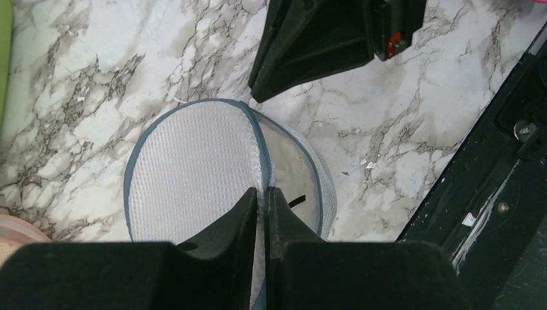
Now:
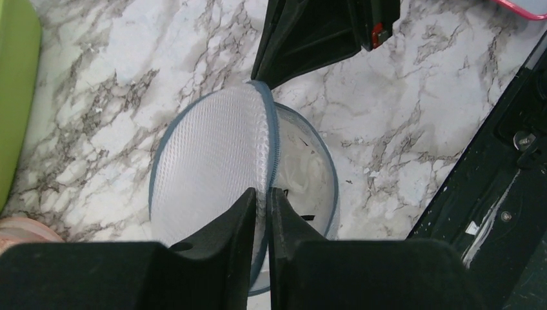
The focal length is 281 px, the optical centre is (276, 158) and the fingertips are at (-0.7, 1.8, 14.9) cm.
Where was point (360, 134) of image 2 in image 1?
[357, 123]
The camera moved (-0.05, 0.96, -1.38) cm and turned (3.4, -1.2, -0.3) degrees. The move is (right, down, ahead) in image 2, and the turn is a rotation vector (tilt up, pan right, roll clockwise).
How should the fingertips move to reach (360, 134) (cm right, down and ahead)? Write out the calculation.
In image 1: (357, 123)
Lens distortion: small
With the camera's turn undone = (357, 123) rotated by (-3.4, 1.2, 0.3) degrees = (363, 140)
Disparity in y = 140 - 134 = 6 px, too small to triangulate
Depth by eye: about 35.4 cm
Right of the camera = (x - centre x) * depth / focal length = (360 - 276) * 35.4 / 281 = 10.6 cm
Down from the camera = (y - centre y) * depth / focal length = (134 - 158) * 35.4 / 281 = -3.0 cm
From the fingertips = (right, down, depth) - fingertips = (10.6, -3.0, 35.4) - (-0.7, 1.8, 14.9) = (11.3, -4.8, 20.5) cm
Between the fingers? no
